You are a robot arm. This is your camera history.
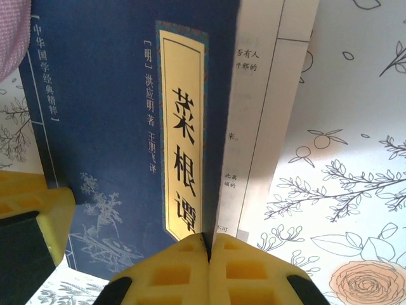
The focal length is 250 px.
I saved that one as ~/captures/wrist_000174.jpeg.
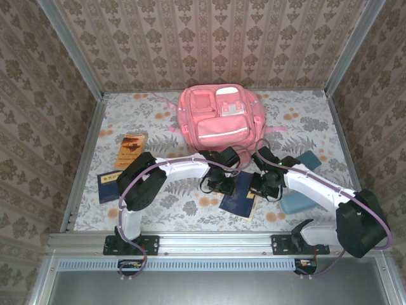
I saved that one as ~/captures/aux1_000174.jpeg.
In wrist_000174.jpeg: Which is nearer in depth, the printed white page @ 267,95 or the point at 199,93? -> The point at 199,93.
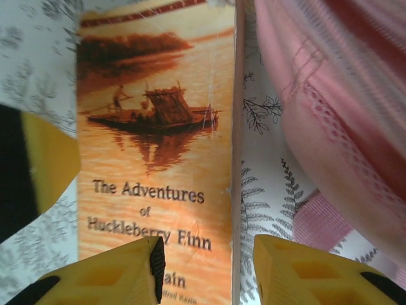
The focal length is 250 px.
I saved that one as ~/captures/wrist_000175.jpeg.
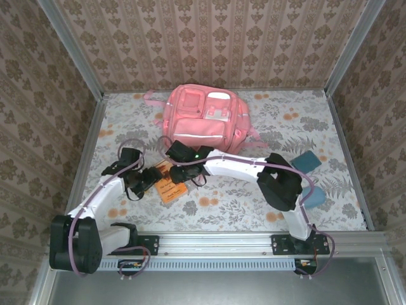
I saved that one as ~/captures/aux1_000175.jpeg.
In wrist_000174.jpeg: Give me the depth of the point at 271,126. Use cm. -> 11.1 cm.
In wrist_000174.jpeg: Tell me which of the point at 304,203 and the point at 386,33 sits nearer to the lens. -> The point at 386,33.
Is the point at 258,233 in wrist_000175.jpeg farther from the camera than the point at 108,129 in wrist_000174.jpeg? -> Yes.
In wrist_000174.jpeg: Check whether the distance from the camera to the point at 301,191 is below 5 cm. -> No.
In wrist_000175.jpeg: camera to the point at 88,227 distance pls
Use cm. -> 15.7 cm.
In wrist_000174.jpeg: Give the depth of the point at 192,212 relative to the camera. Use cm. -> 10.3 cm.
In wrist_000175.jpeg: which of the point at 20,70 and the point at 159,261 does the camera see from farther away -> The point at 20,70.
